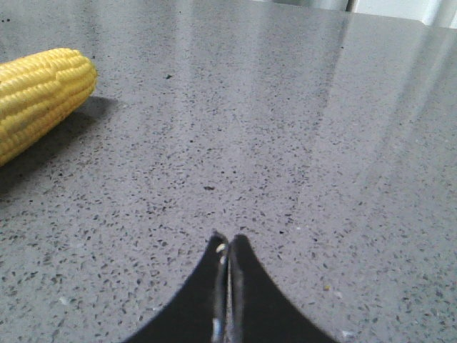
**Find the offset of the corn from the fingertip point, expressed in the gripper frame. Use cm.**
10.7 centimeters left, 4.2 centimeters up, 11.1 centimeters forward.

